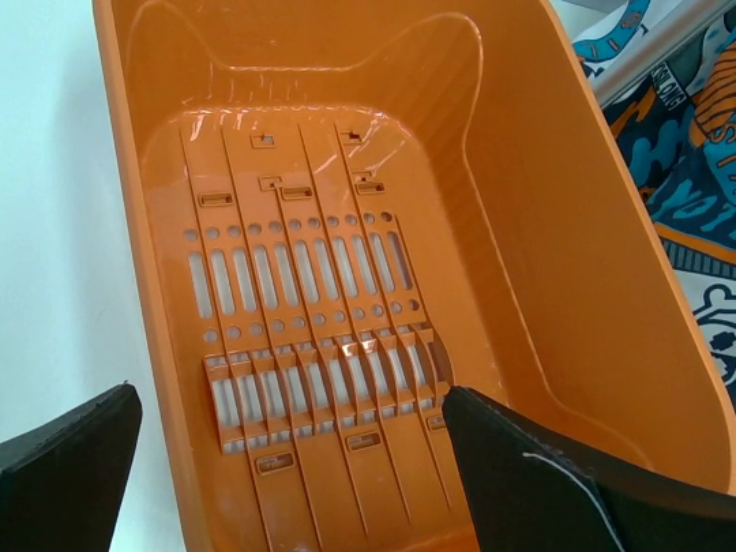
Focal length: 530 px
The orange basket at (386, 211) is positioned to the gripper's right.
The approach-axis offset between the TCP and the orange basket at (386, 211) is 276 mm.
